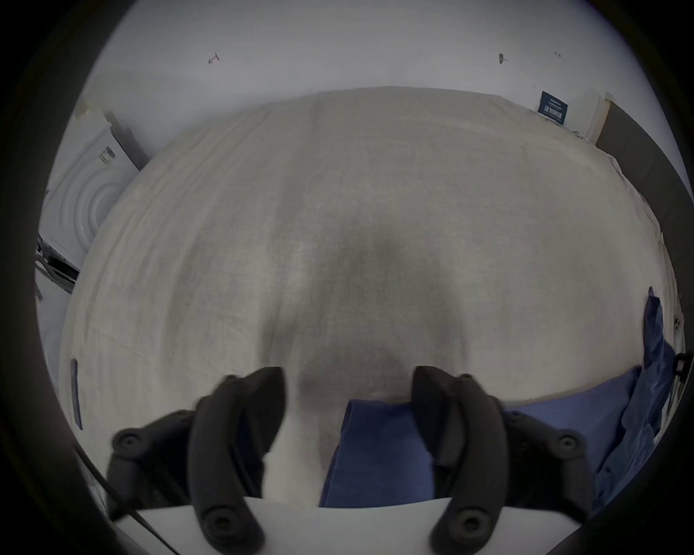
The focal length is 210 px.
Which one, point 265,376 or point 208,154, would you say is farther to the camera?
point 208,154

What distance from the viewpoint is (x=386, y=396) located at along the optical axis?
10.3cm

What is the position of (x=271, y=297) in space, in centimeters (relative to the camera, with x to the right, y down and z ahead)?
(-5.4, 1.4, 13.8)

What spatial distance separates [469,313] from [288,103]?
61.5 centimetres

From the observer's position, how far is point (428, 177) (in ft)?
0.59

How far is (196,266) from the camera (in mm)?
162

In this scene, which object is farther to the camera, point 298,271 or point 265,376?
point 298,271

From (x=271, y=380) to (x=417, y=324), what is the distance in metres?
0.09

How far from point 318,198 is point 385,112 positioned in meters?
0.26

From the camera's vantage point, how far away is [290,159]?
22.3cm

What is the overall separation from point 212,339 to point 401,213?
181mm

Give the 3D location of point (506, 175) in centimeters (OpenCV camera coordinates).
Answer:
(19.4, -12.6, 18.0)

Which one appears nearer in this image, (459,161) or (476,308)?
(476,308)

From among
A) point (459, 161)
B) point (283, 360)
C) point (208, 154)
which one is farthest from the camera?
point (208, 154)

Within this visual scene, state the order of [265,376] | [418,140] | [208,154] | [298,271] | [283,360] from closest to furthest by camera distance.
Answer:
[265,376], [283,360], [298,271], [418,140], [208,154]

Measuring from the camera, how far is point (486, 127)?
0.811ft

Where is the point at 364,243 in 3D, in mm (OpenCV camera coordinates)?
(13, -26, 150)

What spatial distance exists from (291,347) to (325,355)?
0.02m

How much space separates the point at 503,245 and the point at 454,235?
0.153 ft

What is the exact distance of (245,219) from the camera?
179mm

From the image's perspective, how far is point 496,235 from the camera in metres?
0.14

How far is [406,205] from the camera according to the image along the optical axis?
16.5 centimetres

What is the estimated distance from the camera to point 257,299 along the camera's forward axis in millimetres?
138
